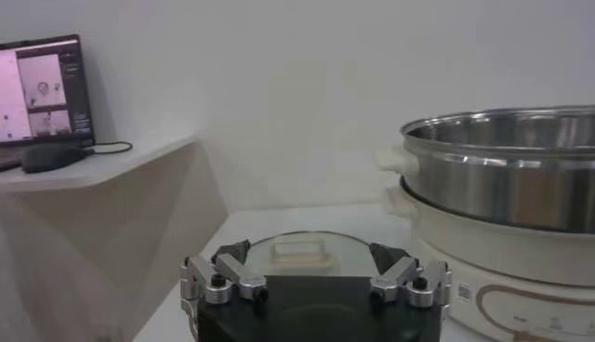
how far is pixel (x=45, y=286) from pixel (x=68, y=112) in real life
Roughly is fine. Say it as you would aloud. Fifty-seven centimetres
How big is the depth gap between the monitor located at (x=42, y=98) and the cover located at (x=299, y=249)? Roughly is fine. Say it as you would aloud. Twenty-four centimetres
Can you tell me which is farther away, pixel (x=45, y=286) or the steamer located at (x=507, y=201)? Pixel (x=45, y=286)
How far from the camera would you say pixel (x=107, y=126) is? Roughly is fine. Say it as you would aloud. Eighty-two centimetres
